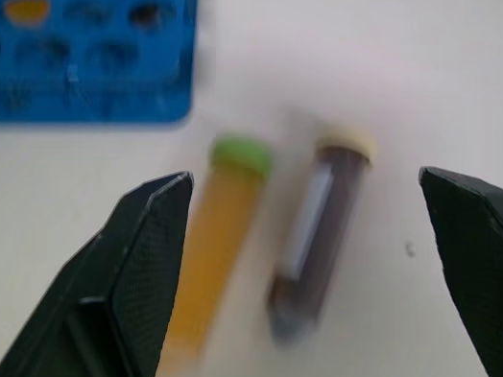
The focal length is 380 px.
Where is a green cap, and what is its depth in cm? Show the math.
Position in the image: (249, 153)
Edge pixels: (214, 146), (271, 162)
Size in the image = √((271 − 214)² + (162 − 146)²) = 59 px
True size ≈ 3.2 cm
Depth = focal length × true size ÷ size in the image = 380 × 3.2 ÷ 59 = 20.6 cm
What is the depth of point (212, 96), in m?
0.24
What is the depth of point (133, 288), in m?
0.06
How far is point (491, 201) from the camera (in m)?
0.07
